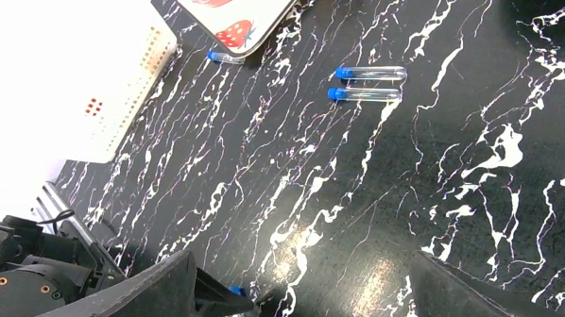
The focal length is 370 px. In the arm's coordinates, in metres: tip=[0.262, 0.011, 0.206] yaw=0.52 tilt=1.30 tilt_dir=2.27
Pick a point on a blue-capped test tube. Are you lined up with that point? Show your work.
Blue-capped test tube: at (381, 73)
Going straight down, the gripper lands at: (432, 308)
Gap right in the image: about -0.021 m
Gap up in the image: about 0.254 m
Image right, in the arm's axes = (cos(yaw), sin(yaw)) = (cos(0.52), sin(0.52)) = (0.868, 0.497)
Image up, in the arm's axes = (-sin(yaw), cos(yaw)) = (-0.497, 0.868)
Move = gap right * image right + gap up * image up = -0.021 * (0.868, 0.497) + 0.254 * (-0.497, 0.868) = (-0.144, 0.210) m
New position = tip + move = (0.262, 0.011) + (-0.144, 0.210) = (0.118, 0.221) m
Distance to move = sqrt((-0.144)^2 + 0.210^2) = 0.255 m
Lined up (within 0.02 m)? 0.255 >= 0.02, so no
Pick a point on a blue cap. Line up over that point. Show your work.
Blue cap: at (343, 73)
Going straight down, the gripper lands at: (432, 308)
Gap right in the image: about -0.063 m
Gap up in the image: about 0.268 m
Image right, in the arm's axes = (cos(yaw), sin(yaw)) = (cos(0.52), sin(0.52)) = (0.868, 0.497)
Image up, in the arm's axes = (-sin(yaw), cos(yaw)) = (-0.497, 0.868)
Move = gap right * image right + gap up * image up = -0.063 * (0.868, 0.497) + 0.268 * (-0.497, 0.868) = (-0.188, 0.201) m
New position = tip + move = (0.262, 0.011) + (-0.188, 0.201) = (0.074, 0.212) m
Distance to move = sqrt((-0.188)^2 + 0.201^2) = 0.275 m
Lined up before the move (within 0.02 m)? 0.275 >= 0.02, so no
